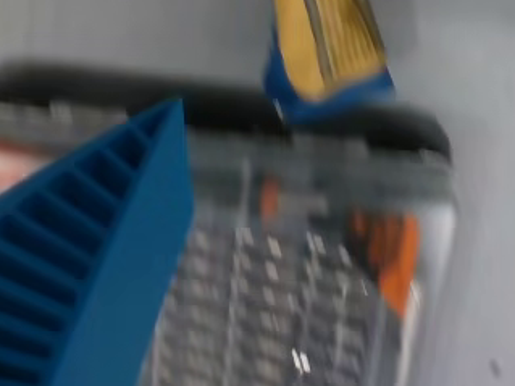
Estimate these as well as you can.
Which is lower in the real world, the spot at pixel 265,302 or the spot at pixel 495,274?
the spot at pixel 495,274
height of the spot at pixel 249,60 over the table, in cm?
0.0 cm
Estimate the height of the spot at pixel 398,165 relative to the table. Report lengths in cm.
1.5 cm
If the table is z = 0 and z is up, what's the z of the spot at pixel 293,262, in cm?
2.0 cm
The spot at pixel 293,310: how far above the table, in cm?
2.0 cm
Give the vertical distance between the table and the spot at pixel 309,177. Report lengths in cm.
1.7 cm
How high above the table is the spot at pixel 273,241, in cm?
1.9 cm
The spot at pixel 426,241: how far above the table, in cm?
2.3 cm
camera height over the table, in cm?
31.2 cm
